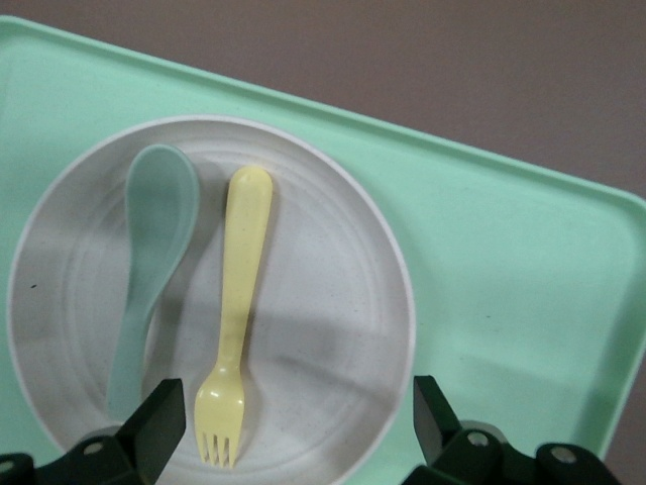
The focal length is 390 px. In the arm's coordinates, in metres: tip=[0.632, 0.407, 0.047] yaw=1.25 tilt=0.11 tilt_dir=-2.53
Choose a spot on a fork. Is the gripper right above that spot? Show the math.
Fork: at (220, 394)
Spot straight below the gripper: (311, 353)
Gap right in the picture ≈ -0.046 m
Gap up in the picture ≈ -0.018 m
Picture right, in the arm's axes = (cos(yaw), sin(yaw)) = (cos(1.25), sin(1.25)) = (0.315, 0.949)
Picture up, in the arm's axes = (-sin(yaw), cos(yaw)) = (-0.949, 0.315)
Move = gap right × picture right + gap up × picture up = -0.046 × (0.315, 0.949) + (-0.018) × (-0.949, 0.315) = (0.003, -0.049) m
Target = tip + move = (0.632, 0.407) + (0.003, -0.049) = (0.635, 0.358) m
Length of the move = √(0.003² + (-0.049)²) = 0.049 m
Lined up (within 0.02 m)? 0.049 ≥ 0.02, so no
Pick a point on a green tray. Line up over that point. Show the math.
Green tray: at (523, 255)
Spot straight below the gripper: (311, 353)
Gap right in the picture ≈ 0.108 m
Gap up in the picture ≈ 0.052 m
Picture right, in the arm's axes = (cos(yaw), sin(yaw)) = (cos(1.25), sin(1.25)) = (0.315, 0.949)
Picture up, in the arm's axes = (-sin(yaw), cos(yaw)) = (-0.949, 0.315)
Move = gap right × picture right + gap up × picture up = 0.108 × (0.315, 0.949) + 0.052 × (-0.949, 0.315) = (-0.015, 0.119) m
Target = tip + move = (0.632, 0.407) + (-0.015, 0.119) = (0.617, 0.526) m
Length of the move = √((-0.015)² + 0.119²) = 0.120 m
Lined up before moving (within 0.02 m)? 0.120 ≥ 0.02, so no
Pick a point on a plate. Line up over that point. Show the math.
Plate: at (330, 348)
Spot straight below the gripper: (311, 353)
Gap right in the picture ≈ 0.010 m
Gap up in the picture ≈ 0.003 m
Picture right, in the arm's axes = (cos(yaw), sin(yaw)) = (cos(1.25), sin(1.25)) = (0.315, 0.949)
Picture up, in the arm's axes = (-sin(yaw), cos(yaw)) = (-0.949, 0.315)
Move = gap right × picture right + gap up × picture up = 0.010 × (0.315, 0.949) + 0.003 × (-0.949, 0.315) = (0.000, 0.010) m
Target = tip + move = (0.632, 0.407) + (0.000, 0.010) = (0.632, 0.417) m
Length of the move = √(0.000² + 0.010²) = 0.010 m
Lined up before moving (within 0.02 m)? 0.010 < 0.02, so yes
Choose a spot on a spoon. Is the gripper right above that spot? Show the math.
Spoon: at (163, 186)
Spot straight below the gripper: (311, 353)
Gap right in the picture ≈ -0.068 m
Gap up in the picture ≈ 0.087 m
Picture right, in the arm's axes = (cos(yaw), sin(yaw)) = (cos(1.25), sin(1.25)) = (0.315, 0.949)
Picture up, in the arm's axes = (-sin(yaw), cos(yaw)) = (-0.949, 0.315)
Move = gap right × picture right + gap up × picture up = -0.068 × (0.315, 0.949) + 0.087 × (-0.949, 0.315) = (-0.104, -0.037) m
Target = tip + move = (0.632, 0.407) + (-0.104, -0.037) = (0.528, 0.370) m
Length of the move = √((-0.104)² + (-0.037)²) = 0.110 m
Lined up (within 0.02 m)? 0.110 ≥ 0.02, so no
